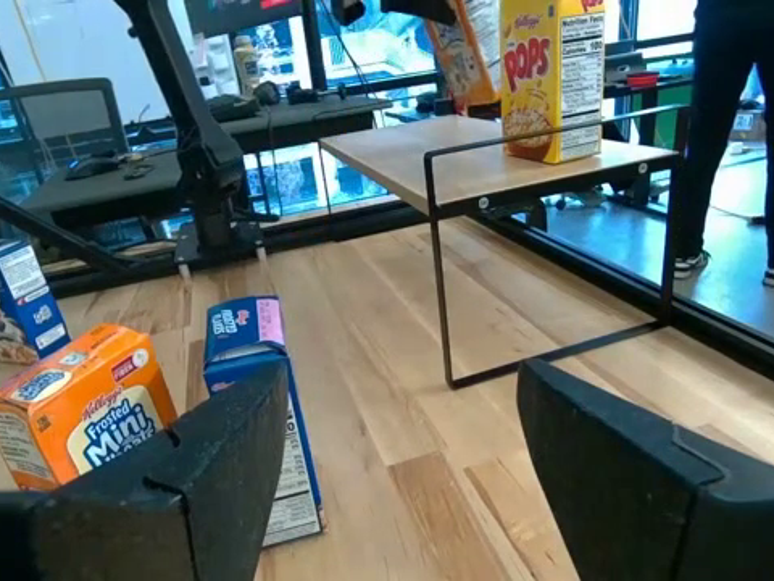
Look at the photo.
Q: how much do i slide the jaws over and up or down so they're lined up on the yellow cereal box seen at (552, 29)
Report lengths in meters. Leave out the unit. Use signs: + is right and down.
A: (0.122, -0.099)
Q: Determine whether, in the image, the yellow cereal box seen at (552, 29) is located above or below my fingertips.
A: above
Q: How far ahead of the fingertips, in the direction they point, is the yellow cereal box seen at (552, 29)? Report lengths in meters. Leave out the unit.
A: 0.311
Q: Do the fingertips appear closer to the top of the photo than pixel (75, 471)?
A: yes
